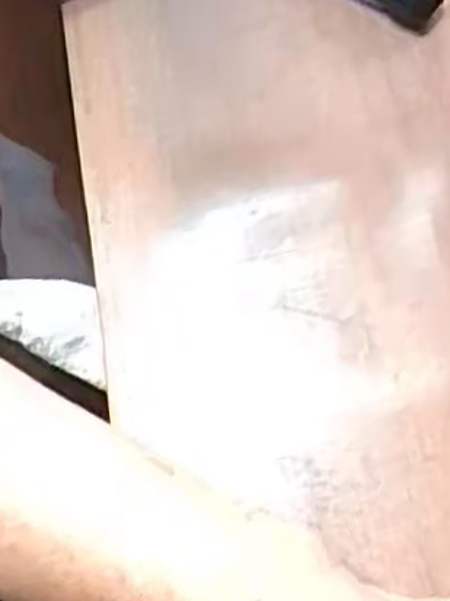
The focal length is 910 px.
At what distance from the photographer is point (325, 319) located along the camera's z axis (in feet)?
1.07

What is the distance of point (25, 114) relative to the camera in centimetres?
60.3

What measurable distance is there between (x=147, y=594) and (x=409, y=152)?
0.659ft

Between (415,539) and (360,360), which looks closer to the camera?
(415,539)

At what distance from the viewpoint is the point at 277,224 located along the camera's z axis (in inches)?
13.59

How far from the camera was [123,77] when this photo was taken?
0.38 metres

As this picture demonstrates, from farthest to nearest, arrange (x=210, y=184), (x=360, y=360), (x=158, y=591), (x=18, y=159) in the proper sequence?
1. (x=18, y=159)
2. (x=210, y=184)
3. (x=360, y=360)
4. (x=158, y=591)

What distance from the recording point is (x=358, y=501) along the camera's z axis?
28.6 cm

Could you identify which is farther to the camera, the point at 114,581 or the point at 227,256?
the point at 227,256

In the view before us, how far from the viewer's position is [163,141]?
36.7 cm

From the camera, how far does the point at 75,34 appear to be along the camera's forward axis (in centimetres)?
39.2

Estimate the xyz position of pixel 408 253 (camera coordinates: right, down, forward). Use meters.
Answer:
(0.068, -0.017, 0.335)

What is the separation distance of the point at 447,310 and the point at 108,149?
147 mm

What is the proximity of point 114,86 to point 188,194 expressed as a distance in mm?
57

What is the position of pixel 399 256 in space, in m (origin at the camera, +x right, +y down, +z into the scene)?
(0.065, -0.016, 0.335)

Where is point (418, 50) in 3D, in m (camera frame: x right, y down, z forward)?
(0.079, -0.101, 0.371)

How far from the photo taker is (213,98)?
1.221 ft

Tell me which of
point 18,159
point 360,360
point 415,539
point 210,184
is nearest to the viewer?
point 415,539

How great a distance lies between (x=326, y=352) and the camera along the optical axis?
319 millimetres

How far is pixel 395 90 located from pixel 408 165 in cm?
3.3

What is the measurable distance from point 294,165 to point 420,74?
2.54 inches

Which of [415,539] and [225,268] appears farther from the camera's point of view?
[225,268]

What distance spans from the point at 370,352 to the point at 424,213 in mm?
62
